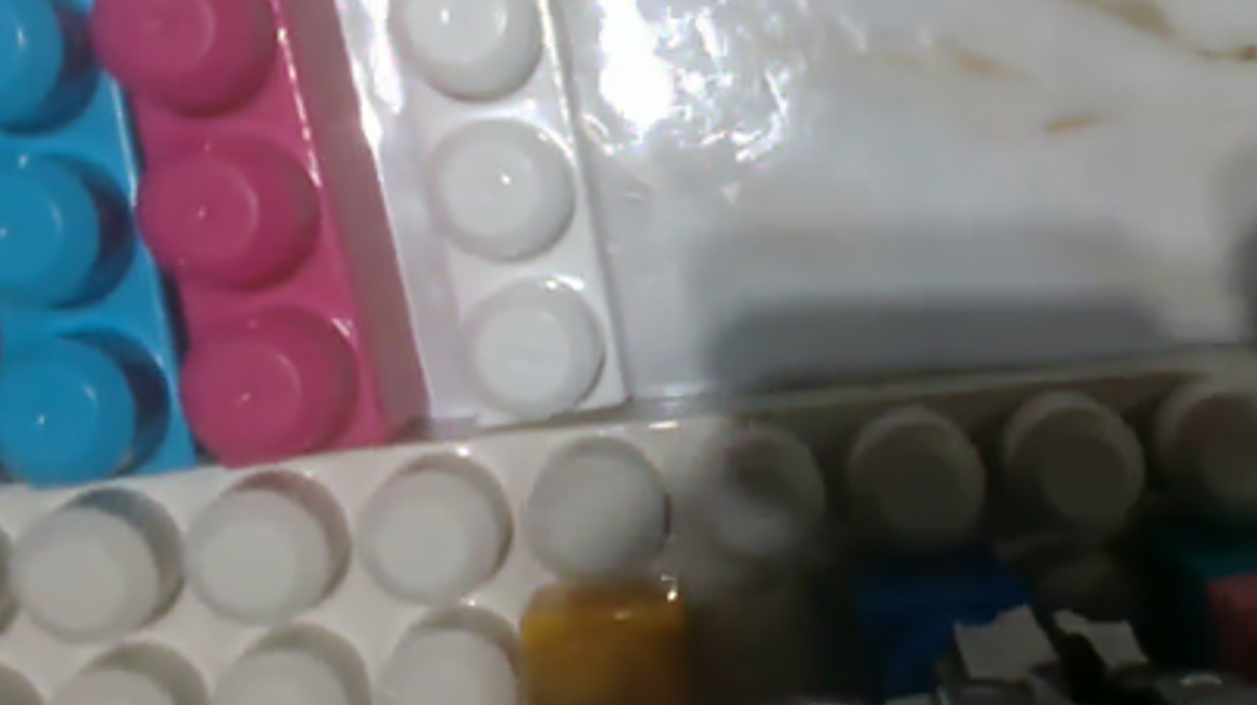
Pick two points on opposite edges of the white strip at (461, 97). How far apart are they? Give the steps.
Physical size: about 3.2 cm
Opposite edges: (406, 109), (562, 77)
Size in pixels = sqrt((562 - 406)^2 + (109 - 77)^2) = 159 px
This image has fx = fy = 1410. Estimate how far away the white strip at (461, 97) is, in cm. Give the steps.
Distance from the camera = focal length * physical size / size in pixels = 1410 * 3.2 / 159 = 28.4 cm
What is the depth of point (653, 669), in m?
0.273
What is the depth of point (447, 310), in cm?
30.4
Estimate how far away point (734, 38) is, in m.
0.302
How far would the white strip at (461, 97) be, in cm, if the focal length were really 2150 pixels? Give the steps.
Distance from the camera = focal length * physical size / size in pixels = 2150 * 3.2 / 159 = 43.3 cm
